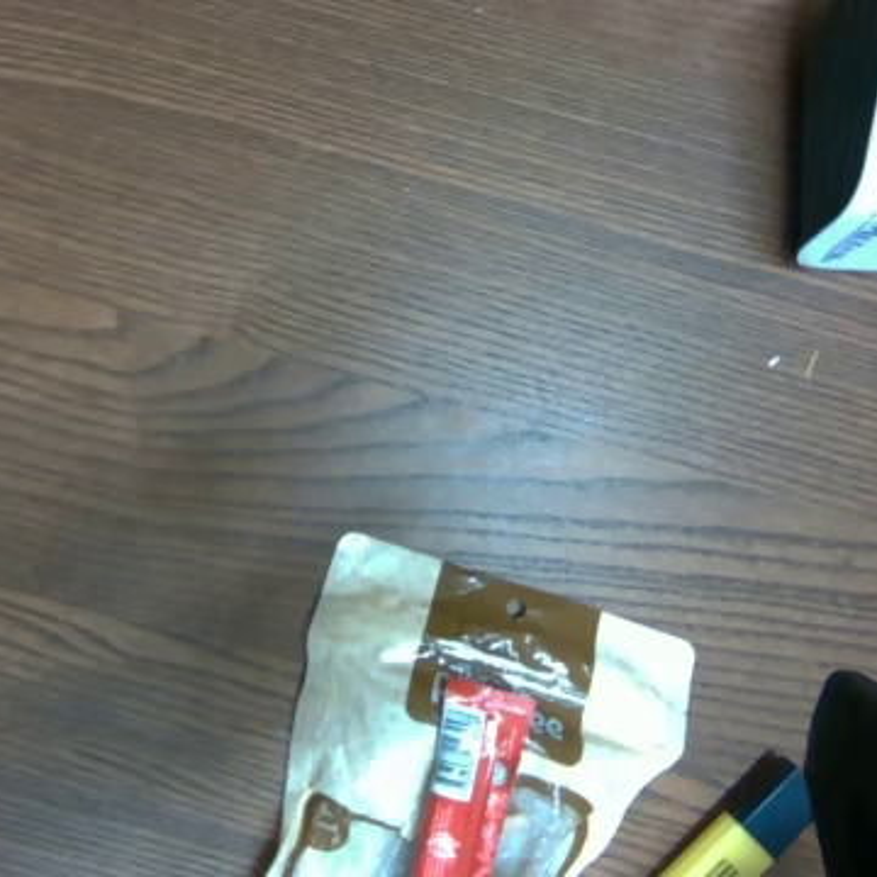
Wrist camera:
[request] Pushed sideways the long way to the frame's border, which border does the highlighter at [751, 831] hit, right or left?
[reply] Left.
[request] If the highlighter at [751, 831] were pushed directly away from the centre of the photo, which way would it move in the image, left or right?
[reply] Right.
